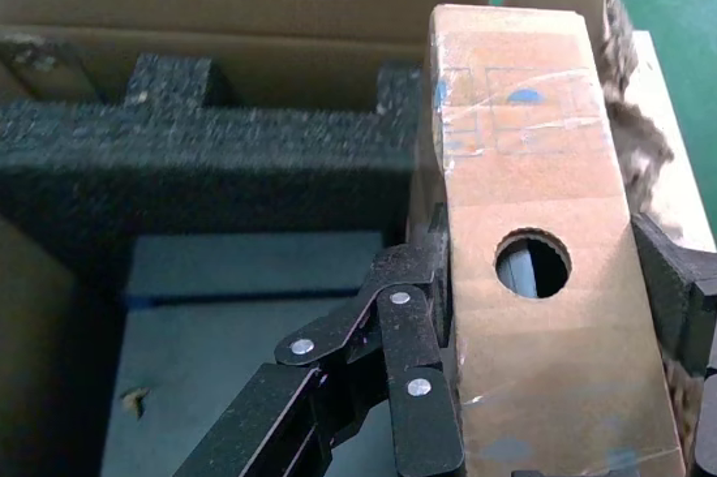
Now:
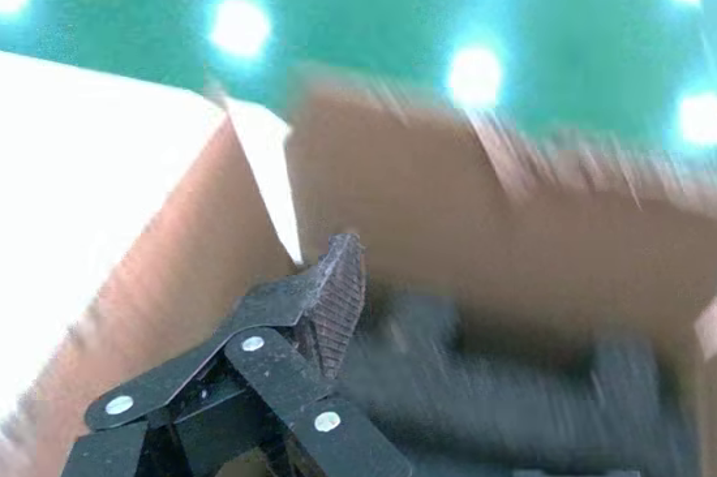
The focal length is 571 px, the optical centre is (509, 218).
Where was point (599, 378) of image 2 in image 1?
[383, 104]
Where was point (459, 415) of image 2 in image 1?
[242, 163]
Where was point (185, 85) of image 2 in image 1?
out of view
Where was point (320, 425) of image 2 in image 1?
on the gripper
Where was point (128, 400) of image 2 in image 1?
on the gripper
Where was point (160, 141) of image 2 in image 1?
out of view
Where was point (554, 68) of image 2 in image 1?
out of view
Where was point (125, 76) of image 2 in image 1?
out of view
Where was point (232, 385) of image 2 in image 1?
on the gripper
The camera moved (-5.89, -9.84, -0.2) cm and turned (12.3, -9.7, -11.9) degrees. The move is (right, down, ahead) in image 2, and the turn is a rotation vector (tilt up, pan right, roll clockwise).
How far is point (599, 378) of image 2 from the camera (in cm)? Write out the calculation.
In image 1: (383, 104)
Lens distortion: small
With the camera's turn undone = (383, 104) rotated by (-12.3, 9.7, 11.9) degrees = (496, 216)
Disparity in y = 216 - 378 = -162 px
Pixels from centre = 216 - 218 = -2 px
Depth = (focal length · move down - pixels from centre · move ahead) / disparity = (571 · (-9.84) - (-2) · (-0.2)) / (-162) = (-5618.64 - 0.4) / (-162) = -5619.04 / (-162) = 34.7 cm
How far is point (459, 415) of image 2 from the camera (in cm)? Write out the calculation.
In image 1: (242, 163)
Lens distortion: small
With the camera's turn undone = (242, 163) rotated by (-12.3, 9.7, 11.9) degrees = (356, 244)
Disparity in y = 244 - 415 = -171 px
Pixels from centre = 244 - 218 = 26 px
Depth = (focal length · move down - pixels from centre · move ahead) / disparity = (571 · (-9.84) - 26 · (-0.2)) / (-171) = (-5618.64 - (-5.2)) / (-171) = -5613.44 / (-171) = 32.8 cm
